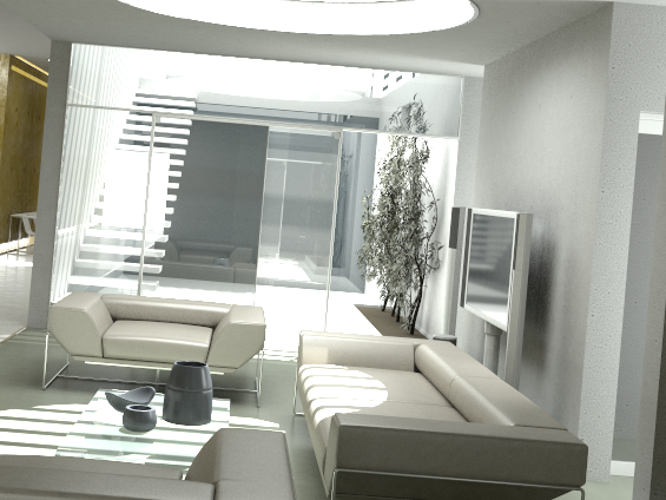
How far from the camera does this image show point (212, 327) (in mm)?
7861

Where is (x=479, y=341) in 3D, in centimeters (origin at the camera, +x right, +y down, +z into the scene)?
(117, 73, 856)

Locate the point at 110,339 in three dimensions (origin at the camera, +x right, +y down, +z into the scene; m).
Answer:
(-1.51, 0.60, 7.03)

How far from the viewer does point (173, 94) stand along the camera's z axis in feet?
31.7

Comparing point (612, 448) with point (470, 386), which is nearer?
point (470, 386)

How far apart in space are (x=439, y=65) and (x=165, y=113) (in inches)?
100

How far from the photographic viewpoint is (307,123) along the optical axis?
32.2 feet

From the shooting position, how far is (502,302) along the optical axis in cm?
702

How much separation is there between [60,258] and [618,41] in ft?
18.8

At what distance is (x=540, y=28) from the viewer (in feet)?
23.0

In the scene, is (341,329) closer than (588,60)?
No

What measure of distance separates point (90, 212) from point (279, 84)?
2154 mm

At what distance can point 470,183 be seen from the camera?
9966mm

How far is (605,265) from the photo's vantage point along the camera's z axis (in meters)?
6.03

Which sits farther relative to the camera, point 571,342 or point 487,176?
point 487,176

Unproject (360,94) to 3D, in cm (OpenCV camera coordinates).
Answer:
(26, -146, 983)

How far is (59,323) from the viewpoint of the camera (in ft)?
22.9

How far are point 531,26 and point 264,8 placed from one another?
2067 mm

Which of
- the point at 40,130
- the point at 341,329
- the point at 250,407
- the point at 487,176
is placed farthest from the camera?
the point at 40,130

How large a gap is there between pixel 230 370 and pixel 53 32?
376 cm

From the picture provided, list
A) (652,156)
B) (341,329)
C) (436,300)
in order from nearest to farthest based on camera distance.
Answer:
(652,156), (436,300), (341,329)

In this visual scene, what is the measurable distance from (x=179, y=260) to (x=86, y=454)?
5019 mm

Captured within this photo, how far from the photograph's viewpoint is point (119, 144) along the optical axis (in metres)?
9.66
